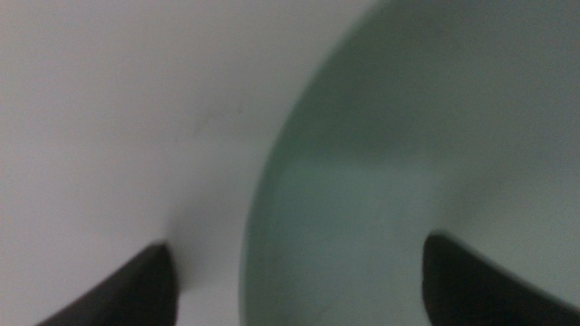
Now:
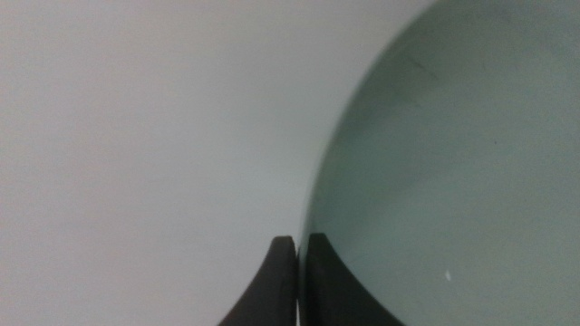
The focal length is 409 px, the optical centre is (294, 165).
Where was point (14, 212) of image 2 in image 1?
out of view
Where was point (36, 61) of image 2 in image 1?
out of view
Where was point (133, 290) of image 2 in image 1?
out of view
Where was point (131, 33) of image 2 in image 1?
out of view
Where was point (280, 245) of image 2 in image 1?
on the gripper
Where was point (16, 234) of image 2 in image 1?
out of view
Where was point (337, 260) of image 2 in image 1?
on the gripper
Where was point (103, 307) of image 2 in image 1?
out of view
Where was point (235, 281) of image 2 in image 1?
out of view
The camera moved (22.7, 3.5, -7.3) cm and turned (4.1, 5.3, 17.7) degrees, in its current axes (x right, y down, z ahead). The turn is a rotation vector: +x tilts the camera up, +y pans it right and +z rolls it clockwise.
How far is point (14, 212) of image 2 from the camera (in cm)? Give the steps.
In image 1: out of view, so can't triangulate
Depth ≈ 20.3 cm
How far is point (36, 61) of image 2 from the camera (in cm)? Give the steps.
In image 1: out of view, so can't triangulate
Depth ≈ 21.0 cm
